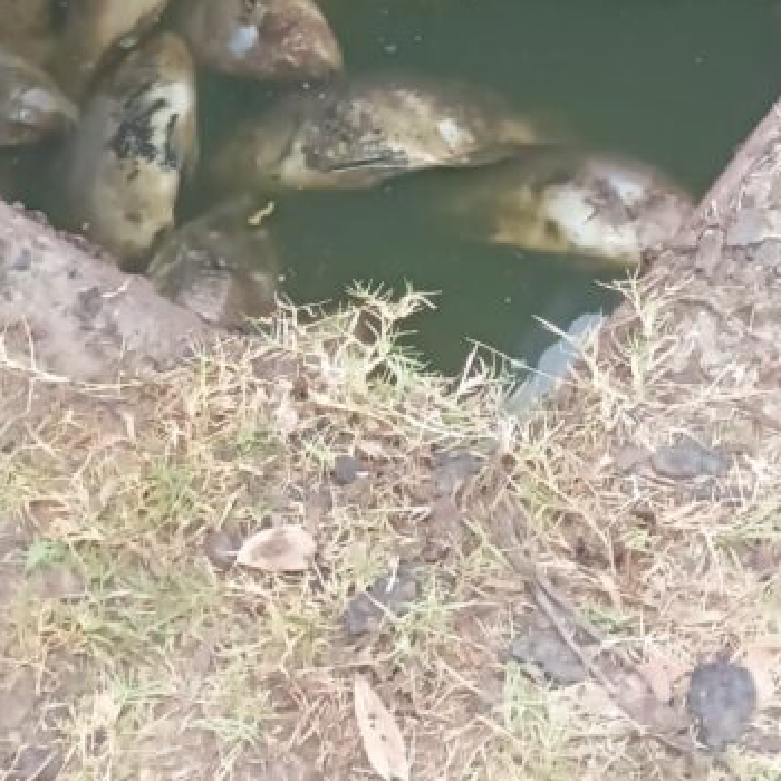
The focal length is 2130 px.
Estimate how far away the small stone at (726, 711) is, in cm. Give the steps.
Edge pixels: (721, 654), (721, 754)
Real size ≈ 12.5 cm
Size in the image = 754 - 654 = 100 px
Depth = focal length × real size / size in the image = 2130 × 12.5 / 100 = 266.2 cm
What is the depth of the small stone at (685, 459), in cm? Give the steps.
Edge pixels: (651, 461), (729, 461)
Real size ≈ 10.3 cm
Size in the image = 729 - 651 = 78 px
Depth = focal length × real size / size in the image = 2130 × 10.3 / 78 = 281.3 cm
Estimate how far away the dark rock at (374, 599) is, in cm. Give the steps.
Edge pixels: (343, 632), (415, 575)
Real size ≈ 11.9 cm
Size in the image = √((415 - 343)² + (632 - 575)²) = 92 px
Depth = focal length × real size / size in the image = 2130 × 11.9 / 92 = 275.5 cm
